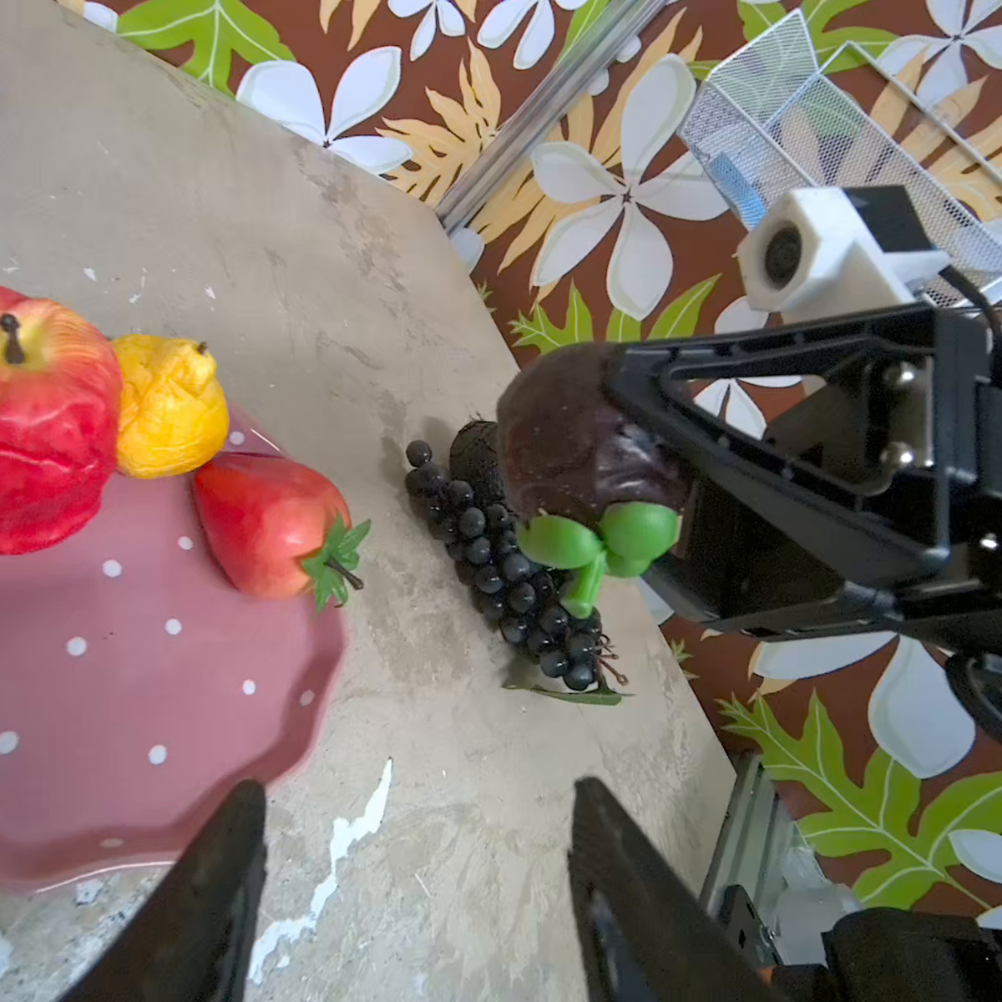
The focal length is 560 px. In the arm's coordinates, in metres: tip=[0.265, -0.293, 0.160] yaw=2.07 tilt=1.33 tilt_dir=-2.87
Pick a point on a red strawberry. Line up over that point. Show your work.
Red strawberry: at (275, 516)
Spot straight below the gripper: (95, 933)
Gap right in the picture ≈ 0.001 m
Gap up in the picture ≈ 0.123 m
Picture right, in the arm's axes = (cos(yaw), sin(yaw)) = (cos(2.07), sin(2.07)) = (-0.479, 0.878)
Picture up, in the arm's axes = (-sin(yaw), cos(yaw)) = (-0.878, -0.479)
Move = gap right · picture right + gap up · picture up = 0.001 · (-0.479, 0.878) + 0.123 · (-0.878, -0.479) = (-0.108, -0.058) m
Target = tip + move = (0.265, -0.293) + (-0.108, -0.058) = (0.157, -0.351) m
Distance to move = √((-0.108)² + (-0.058)²) = 0.123 m
Lined up already (within 0.02 m)? 0.123 ≥ 0.02, so no
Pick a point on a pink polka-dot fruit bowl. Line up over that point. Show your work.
Pink polka-dot fruit bowl: at (30, 711)
Spot straight below the gripper: (95, 933)
Gap right in the picture ≈ -0.044 m
Gap up in the picture ≈ 0.049 m
Picture right, in the arm's axes = (cos(yaw), sin(yaw)) = (cos(2.07), sin(2.07)) = (-0.479, 0.878)
Picture up, in the arm's axes = (-sin(yaw), cos(yaw)) = (-0.878, -0.479)
Move = gap right · picture right + gap up · picture up = -0.044 · (-0.479, 0.878) + 0.049 · (-0.878, -0.479) = (-0.022, -0.062) m
Target = tip + move = (0.265, -0.293) + (-0.022, -0.062) = (0.243, -0.355) m
Distance to move = √((-0.022)² + (-0.062)²) = 0.066 m
Lined up already (within 0.02 m)? 0.066 ≥ 0.02, so no
